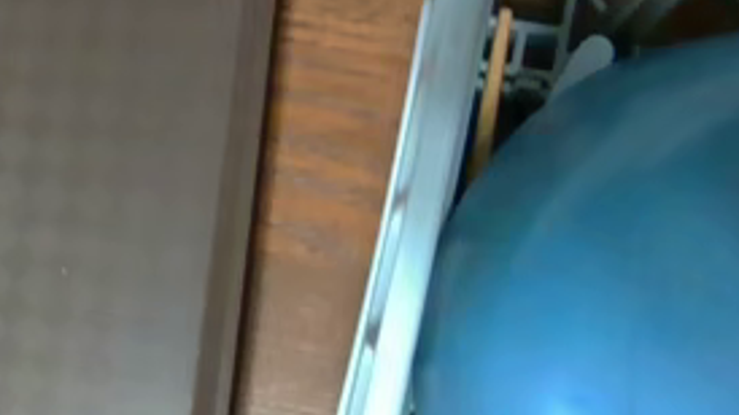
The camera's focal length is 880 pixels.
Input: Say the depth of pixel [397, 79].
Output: I'd say 0.327 metres.
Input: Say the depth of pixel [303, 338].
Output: I'd say 0.317 metres.
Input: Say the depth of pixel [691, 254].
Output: I'd say 0.218 metres.
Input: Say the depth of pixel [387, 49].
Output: I'd say 0.328 metres.
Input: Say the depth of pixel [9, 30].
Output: I'd say 0.327 metres.
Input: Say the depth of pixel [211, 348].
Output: I'd say 0.313 metres.
